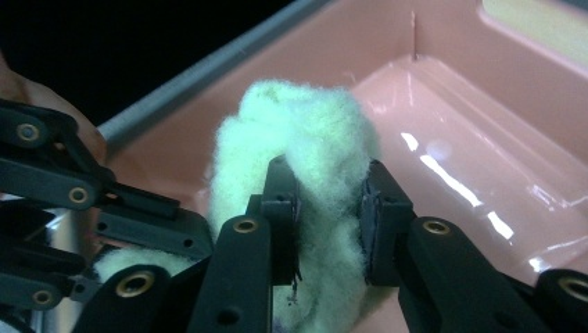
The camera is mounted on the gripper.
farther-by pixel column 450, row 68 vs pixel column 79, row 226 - 56 millimeters
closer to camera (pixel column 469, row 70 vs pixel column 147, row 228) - Pixel column 147, row 228
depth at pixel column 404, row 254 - 73 millimeters
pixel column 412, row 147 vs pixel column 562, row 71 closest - Pixel column 562, row 71
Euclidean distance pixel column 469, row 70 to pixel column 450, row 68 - 18 millimeters
